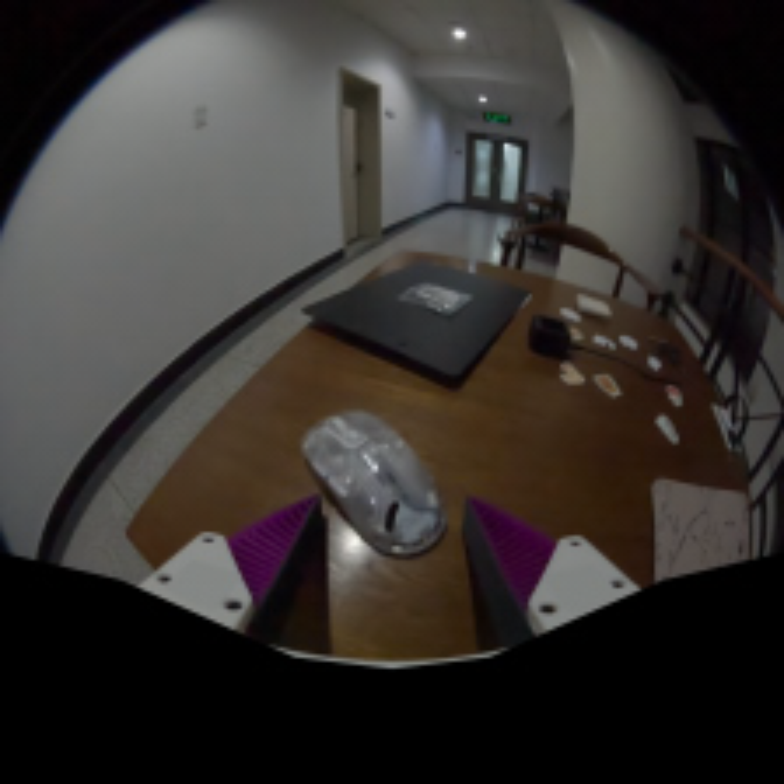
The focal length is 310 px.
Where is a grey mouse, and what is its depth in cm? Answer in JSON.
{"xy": [376, 481], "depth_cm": 18.8}
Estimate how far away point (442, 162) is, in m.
4.930
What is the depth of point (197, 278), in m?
1.451
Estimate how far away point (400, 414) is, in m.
0.274
